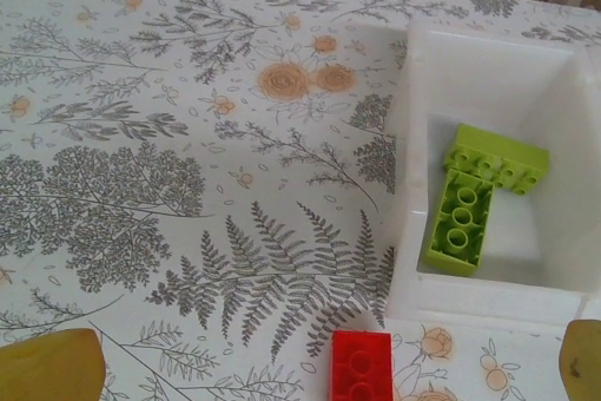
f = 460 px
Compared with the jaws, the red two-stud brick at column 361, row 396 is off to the right.
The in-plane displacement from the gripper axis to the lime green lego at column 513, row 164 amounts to 12.5 cm to the right and 5.2 cm down.
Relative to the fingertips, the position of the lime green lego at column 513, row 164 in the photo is higher.
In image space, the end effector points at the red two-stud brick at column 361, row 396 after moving down.
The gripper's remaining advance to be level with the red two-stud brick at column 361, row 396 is 9.4 cm.
